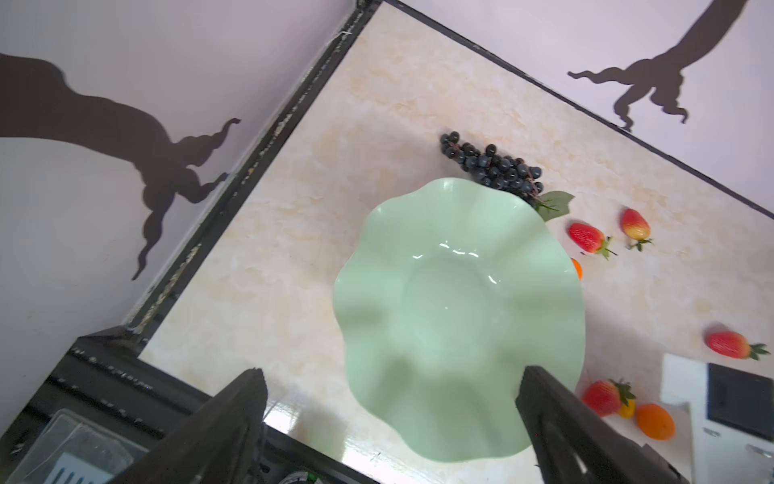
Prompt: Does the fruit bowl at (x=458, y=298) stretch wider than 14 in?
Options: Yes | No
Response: No

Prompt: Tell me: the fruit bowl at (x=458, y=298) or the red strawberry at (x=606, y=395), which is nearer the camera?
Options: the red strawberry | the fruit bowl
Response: the fruit bowl

